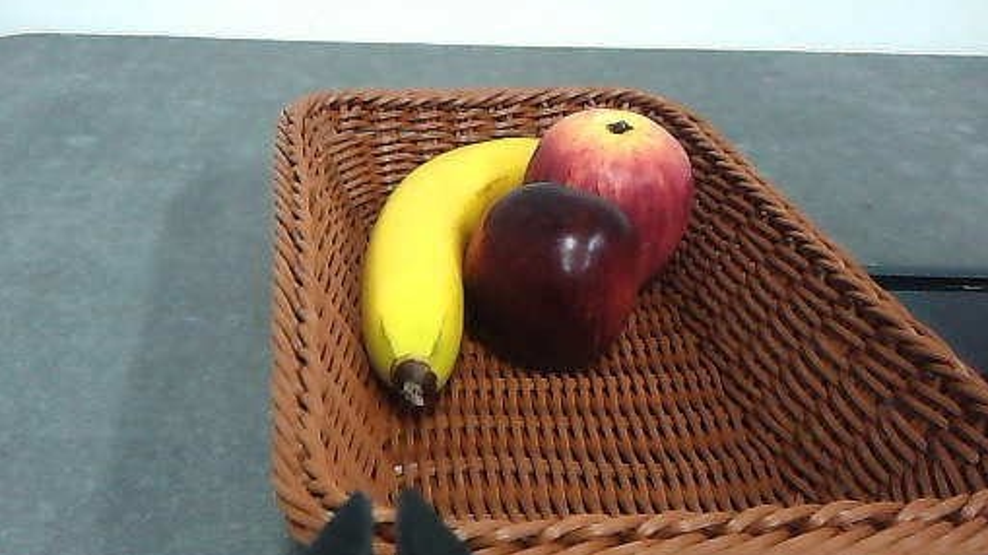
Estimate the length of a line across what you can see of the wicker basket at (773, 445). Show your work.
Actual size ~ 19.4 cm
Edge pixels: (273, 359), (947, 347)
Apparent size = sqrt((947 - 273)**2 + (359 - 347)**2) = 674 px
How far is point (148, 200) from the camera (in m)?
0.460
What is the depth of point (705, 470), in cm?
28.8
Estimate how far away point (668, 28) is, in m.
0.711
